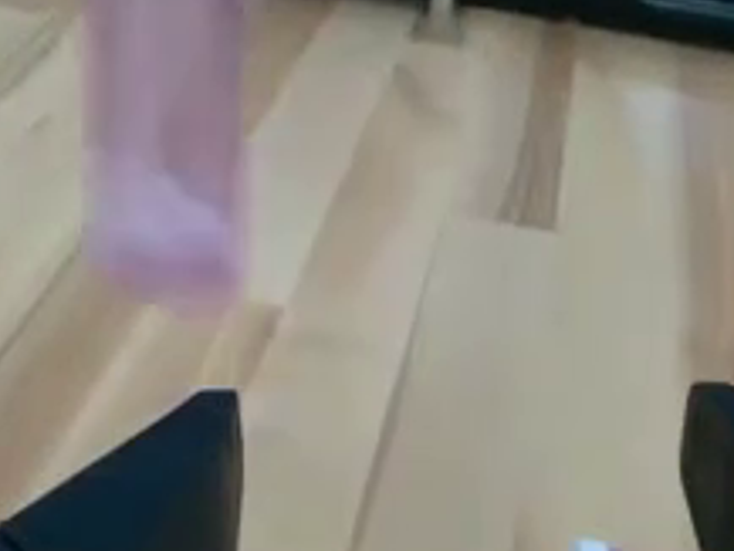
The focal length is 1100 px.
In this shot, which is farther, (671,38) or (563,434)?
(671,38)

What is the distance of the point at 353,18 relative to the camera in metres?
0.580

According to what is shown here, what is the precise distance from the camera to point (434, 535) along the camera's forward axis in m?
0.302

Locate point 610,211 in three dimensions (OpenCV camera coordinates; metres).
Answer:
(0.100, -0.027, 0.450)

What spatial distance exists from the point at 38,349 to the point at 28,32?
0.236 m

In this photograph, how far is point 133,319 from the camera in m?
0.361

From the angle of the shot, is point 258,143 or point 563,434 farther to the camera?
point 258,143

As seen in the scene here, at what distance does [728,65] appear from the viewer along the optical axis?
582mm

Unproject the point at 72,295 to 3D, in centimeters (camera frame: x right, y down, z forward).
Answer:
(-9.9, 0.7, 36.8)

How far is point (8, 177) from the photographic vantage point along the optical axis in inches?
16.60

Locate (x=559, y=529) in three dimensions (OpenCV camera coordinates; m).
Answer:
(0.054, 0.071, 0.310)

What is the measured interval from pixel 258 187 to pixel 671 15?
0.280 meters

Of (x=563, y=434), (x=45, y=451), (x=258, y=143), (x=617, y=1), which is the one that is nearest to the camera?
(x=45, y=451)

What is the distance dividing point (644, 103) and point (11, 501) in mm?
361

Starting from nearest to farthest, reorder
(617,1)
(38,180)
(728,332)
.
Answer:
(728,332) → (38,180) → (617,1)

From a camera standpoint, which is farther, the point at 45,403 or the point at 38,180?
the point at 38,180

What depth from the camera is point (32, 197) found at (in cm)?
41.3

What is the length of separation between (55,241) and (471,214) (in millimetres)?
160

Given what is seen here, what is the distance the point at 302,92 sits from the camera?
0.505m

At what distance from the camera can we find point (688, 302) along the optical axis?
1.322 ft

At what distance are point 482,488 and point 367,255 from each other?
0.380 feet

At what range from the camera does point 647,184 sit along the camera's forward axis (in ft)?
1.549

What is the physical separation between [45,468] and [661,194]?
281 mm
